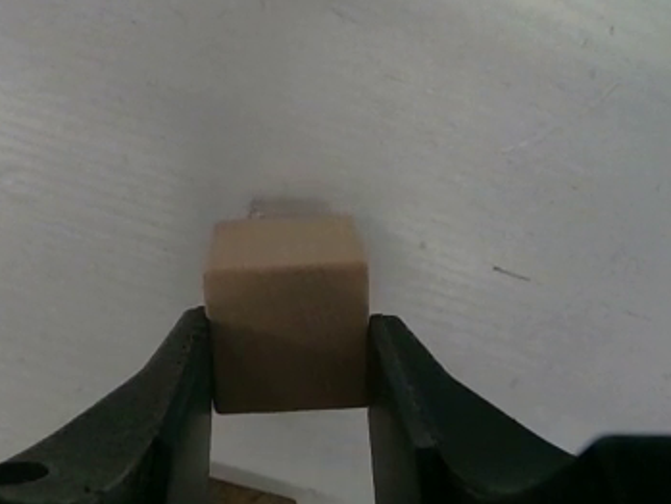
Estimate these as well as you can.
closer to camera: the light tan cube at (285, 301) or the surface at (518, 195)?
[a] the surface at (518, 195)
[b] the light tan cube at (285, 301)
b
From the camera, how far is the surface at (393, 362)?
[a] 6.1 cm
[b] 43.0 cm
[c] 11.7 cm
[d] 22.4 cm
c
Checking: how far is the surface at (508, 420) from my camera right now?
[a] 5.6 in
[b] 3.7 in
b
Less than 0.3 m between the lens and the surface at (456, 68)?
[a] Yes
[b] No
a
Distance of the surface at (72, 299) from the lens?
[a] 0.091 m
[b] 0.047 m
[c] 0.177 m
c
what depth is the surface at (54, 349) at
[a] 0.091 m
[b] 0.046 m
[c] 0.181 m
c
